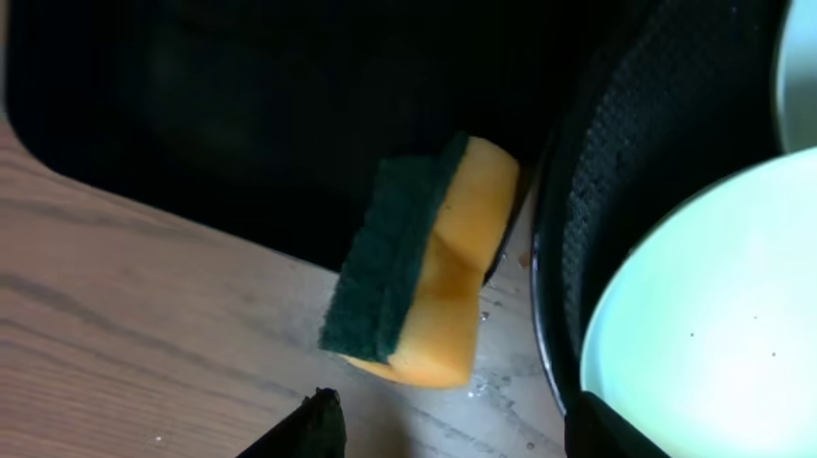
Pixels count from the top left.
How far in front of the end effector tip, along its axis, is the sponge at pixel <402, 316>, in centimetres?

About 5.0 cm.

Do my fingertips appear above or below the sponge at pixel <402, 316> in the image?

In the image, the fingertips are below the sponge at pixel <402, 316>.

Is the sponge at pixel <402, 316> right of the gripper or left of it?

Left, that's it.

